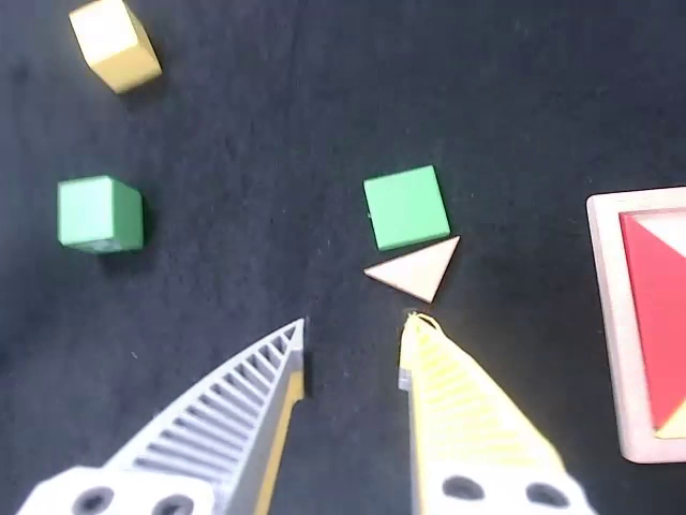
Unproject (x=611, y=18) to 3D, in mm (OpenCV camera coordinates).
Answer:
(136, -113, 237)

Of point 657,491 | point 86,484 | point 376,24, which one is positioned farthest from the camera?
point 376,24

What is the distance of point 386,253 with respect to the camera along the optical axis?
235 millimetres

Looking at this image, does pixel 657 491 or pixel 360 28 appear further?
pixel 360 28

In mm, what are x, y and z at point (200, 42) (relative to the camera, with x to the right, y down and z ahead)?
(-70, -112, 262)

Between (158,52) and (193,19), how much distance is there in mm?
26

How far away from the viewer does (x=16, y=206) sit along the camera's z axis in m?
0.26

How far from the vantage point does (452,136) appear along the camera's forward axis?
239 millimetres

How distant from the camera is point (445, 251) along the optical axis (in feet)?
0.75

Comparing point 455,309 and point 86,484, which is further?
point 455,309

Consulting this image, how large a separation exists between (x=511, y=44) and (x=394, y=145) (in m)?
0.08

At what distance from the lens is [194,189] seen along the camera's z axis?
25.1 centimetres

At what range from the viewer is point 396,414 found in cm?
22.6

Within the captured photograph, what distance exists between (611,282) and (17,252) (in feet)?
0.96

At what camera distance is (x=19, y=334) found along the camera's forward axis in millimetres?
252

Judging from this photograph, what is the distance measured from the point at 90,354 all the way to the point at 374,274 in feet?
0.49

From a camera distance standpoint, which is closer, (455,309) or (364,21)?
(455,309)

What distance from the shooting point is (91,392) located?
0.800ft

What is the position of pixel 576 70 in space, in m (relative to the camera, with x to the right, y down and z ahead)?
(0.118, -0.087, 0.236)

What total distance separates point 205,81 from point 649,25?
0.22 metres

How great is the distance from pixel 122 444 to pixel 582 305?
22.8 cm

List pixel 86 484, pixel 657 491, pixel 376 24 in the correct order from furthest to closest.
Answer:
pixel 376 24
pixel 657 491
pixel 86 484

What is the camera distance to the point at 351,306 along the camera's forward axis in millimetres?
234
